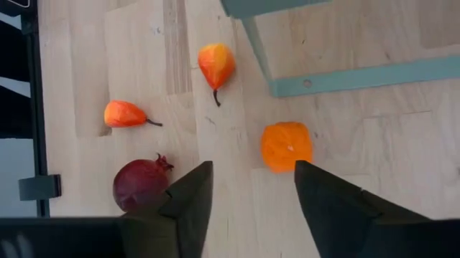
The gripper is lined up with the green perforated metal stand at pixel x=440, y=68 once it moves 14.1 centimetres right and 4.0 centimetres up.
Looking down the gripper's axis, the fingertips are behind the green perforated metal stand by 7.6 centimetres.
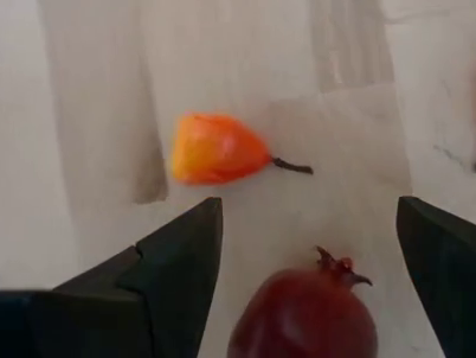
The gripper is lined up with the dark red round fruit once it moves 0.1 centimetres left and 3.0 centimetres down.
